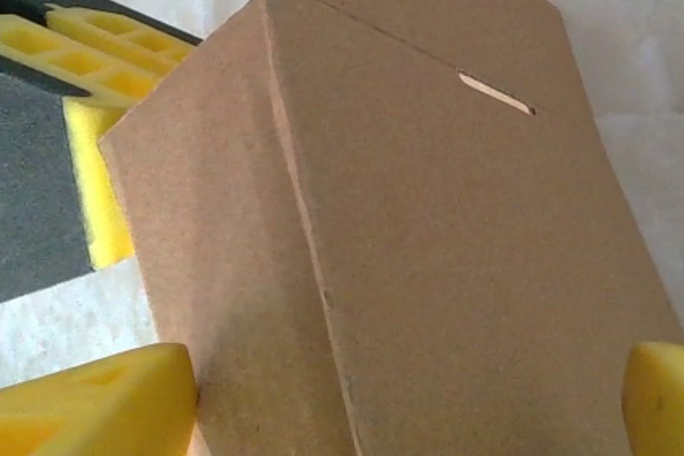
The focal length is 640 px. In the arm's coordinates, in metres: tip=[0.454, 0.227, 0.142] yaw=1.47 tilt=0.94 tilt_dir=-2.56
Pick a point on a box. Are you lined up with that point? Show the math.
Box: pixel (422, 225)
Where the gripper would land if lowered straight down: (410, 374)
Gap right in the image ≈ 0.002 m
Gap up in the image ≈ 0.021 m
Image right, in the arm's axes = (cos(yaw), sin(yaw)) = (cos(1.47), sin(1.47)) = (0.101, 0.995)
Image up, in the arm's axes = (-sin(yaw), cos(yaw)) = (-0.995, 0.101)
Move = gap right × image right + gap up × image up = 0.002 × (0.101, 0.995) + 0.021 × (-0.995, 0.101) = (-0.021, 0.004) m
New position = tip + move = (0.454, 0.227) + (-0.021, 0.004) = (0.433, 0.231) m
Distance to move = √((-0.021)² + 0.004²) = 0.021 m
Lined up (within 0.02 m)? 0.021 ≥ 0.02, so no
